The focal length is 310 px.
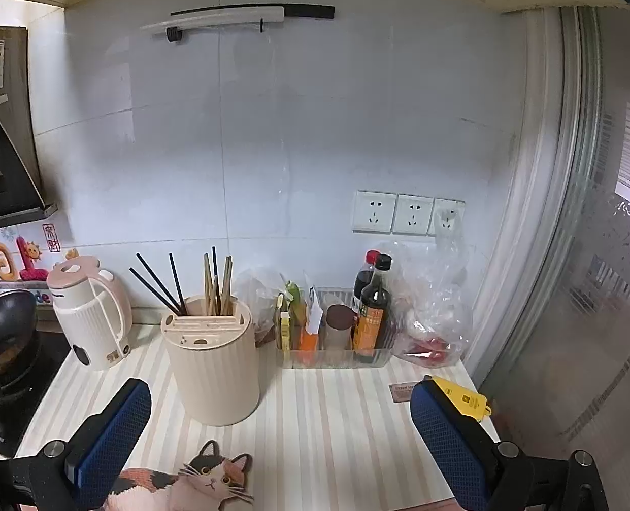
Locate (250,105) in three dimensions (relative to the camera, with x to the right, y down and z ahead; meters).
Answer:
(-0.108, -0.275, 0.509)

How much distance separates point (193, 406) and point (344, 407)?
298 mm

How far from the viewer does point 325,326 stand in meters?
0.675

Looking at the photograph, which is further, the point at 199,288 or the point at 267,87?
the point at 199,288

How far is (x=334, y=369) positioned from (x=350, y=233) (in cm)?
29.9

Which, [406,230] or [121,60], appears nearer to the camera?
[121,60]

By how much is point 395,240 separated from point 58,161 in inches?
30.33

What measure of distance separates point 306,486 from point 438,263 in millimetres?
555

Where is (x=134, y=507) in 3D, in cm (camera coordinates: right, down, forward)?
(-28.6, 40.5, 31.5)

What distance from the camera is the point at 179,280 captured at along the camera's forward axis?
0.671 meters

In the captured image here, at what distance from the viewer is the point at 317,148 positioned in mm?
562

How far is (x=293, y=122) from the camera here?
0.534 meters

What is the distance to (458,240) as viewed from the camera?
2.264 feet

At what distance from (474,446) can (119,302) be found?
0.623 m

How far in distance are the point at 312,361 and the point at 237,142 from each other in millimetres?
478

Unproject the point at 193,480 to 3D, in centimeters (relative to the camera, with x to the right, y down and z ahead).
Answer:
(-19.5, 37.3, 38.9)

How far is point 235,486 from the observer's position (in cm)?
39.6

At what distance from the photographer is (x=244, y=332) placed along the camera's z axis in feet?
1.510

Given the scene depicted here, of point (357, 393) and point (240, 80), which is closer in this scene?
point (240, 80)

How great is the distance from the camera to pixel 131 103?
0.468 metres

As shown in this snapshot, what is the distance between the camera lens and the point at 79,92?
42.9cm
